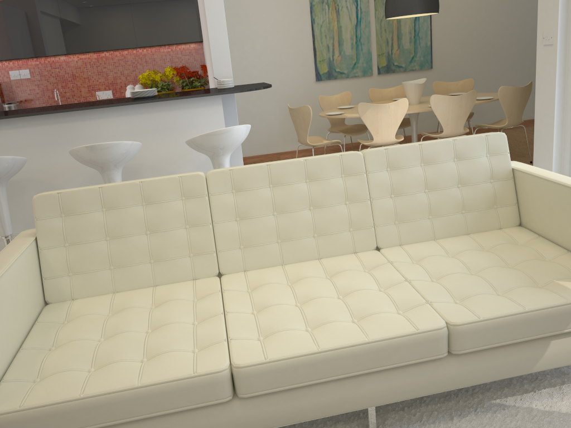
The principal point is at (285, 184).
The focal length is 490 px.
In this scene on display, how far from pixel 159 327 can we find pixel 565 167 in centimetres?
378

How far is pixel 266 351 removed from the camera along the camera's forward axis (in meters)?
1.71

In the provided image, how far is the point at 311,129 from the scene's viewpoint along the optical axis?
7028 mm

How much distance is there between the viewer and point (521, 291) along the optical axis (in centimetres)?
194

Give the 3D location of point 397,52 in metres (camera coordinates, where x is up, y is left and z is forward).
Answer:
(1.87, -1.59, 6.97)

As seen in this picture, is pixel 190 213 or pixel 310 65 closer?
pixel 190 213

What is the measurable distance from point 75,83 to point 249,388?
569 centimetres

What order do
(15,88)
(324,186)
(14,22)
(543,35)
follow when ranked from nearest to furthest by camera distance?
1. (324,186)
2. (543,35)
3. (14,22)
4. (15,88)

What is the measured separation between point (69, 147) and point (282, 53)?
382cm

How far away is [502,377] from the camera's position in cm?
186

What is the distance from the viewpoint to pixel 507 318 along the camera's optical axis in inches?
70.4

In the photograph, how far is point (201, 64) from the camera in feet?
21.5

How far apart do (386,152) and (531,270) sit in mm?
839

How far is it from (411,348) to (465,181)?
3.60ft

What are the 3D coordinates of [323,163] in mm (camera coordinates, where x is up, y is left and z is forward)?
(107, -185, 2425)

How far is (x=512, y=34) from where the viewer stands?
285 inches

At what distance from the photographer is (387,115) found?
16.1ft

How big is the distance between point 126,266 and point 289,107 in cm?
345

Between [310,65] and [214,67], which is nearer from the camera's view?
[214,67]

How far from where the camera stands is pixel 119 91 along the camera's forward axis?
645 centimetres

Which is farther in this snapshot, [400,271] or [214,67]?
[214,67]

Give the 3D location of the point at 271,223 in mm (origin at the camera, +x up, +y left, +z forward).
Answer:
(-187, 68, 2377)

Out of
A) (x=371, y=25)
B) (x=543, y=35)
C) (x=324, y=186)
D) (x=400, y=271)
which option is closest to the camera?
(x=400, y=271)
